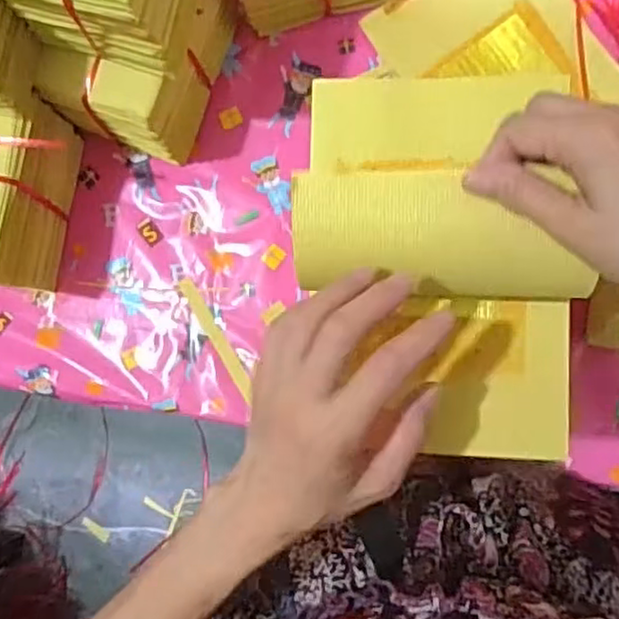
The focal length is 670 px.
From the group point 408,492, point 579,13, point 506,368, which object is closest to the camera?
point 506,368

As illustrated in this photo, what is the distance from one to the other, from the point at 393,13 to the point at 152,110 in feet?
0.868

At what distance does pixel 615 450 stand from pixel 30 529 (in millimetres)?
1228

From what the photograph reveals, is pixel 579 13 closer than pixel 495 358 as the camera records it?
No

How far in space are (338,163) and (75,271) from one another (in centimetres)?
35.6

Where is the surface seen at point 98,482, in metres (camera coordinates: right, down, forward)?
(-0.454, 0.370, 1.418)

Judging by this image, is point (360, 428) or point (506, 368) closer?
point (360, 428)

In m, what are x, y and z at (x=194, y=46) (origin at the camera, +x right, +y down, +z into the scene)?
(-0.100, -0.228, 0.569)

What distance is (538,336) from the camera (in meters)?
0.410

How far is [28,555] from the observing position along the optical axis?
139.6 centimetres

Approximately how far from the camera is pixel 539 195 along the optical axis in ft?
1.032

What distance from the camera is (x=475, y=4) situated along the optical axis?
0.631 m

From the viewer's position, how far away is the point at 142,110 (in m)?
0.537

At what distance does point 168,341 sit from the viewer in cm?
65.4

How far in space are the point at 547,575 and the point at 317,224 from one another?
0.817ft

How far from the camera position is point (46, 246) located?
62.1 centimetres

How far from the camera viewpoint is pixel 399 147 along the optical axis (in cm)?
42.1

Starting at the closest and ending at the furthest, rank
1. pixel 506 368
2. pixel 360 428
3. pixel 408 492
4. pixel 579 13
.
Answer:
pixel 360 428 → pixel 506 368 → pixel 408 492 → pixel 579 13

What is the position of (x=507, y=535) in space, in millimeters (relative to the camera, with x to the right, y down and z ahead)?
(122, 140, 420)

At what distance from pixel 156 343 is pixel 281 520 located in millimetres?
350

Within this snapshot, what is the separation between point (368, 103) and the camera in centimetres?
41.6

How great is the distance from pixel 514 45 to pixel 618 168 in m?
0.388

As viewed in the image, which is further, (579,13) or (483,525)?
(579,13)
